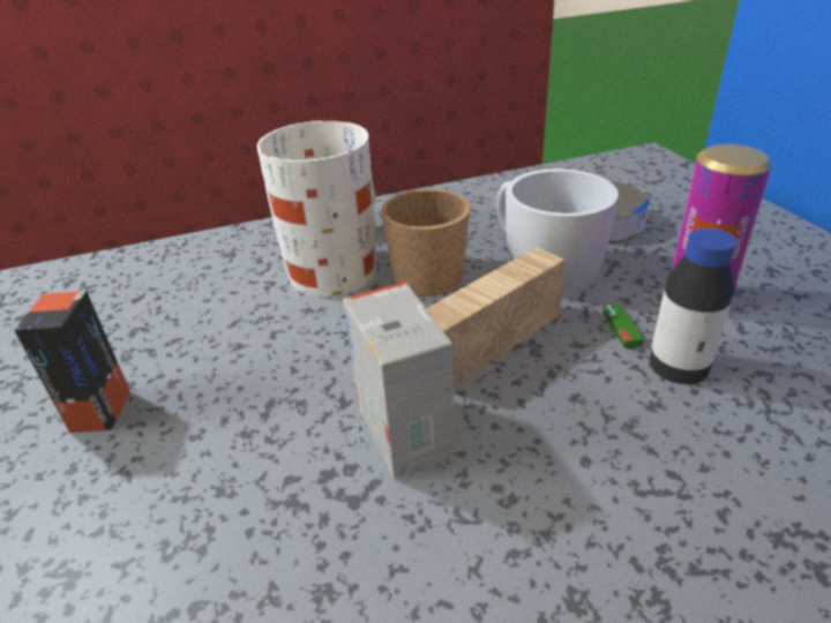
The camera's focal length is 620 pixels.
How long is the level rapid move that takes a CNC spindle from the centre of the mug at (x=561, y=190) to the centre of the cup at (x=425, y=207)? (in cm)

12

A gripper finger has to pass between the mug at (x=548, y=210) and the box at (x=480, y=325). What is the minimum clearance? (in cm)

1

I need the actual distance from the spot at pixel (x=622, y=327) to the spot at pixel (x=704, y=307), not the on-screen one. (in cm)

9

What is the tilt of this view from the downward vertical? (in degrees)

54

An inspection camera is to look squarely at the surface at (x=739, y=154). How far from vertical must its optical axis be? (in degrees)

0

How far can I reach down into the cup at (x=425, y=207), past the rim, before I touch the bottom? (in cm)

7

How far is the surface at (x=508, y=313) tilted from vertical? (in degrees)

0

